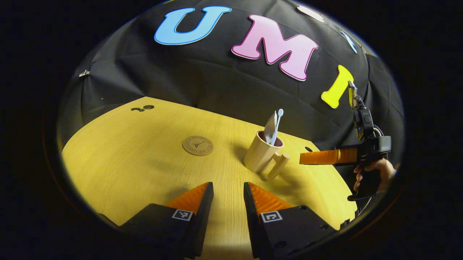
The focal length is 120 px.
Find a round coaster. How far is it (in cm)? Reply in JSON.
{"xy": [197, 145], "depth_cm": 31.7}
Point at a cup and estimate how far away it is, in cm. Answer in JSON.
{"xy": [261, 153], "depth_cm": 27.0}
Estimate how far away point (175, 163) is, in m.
0.234
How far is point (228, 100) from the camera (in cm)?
51.1
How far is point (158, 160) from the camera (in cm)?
22.1
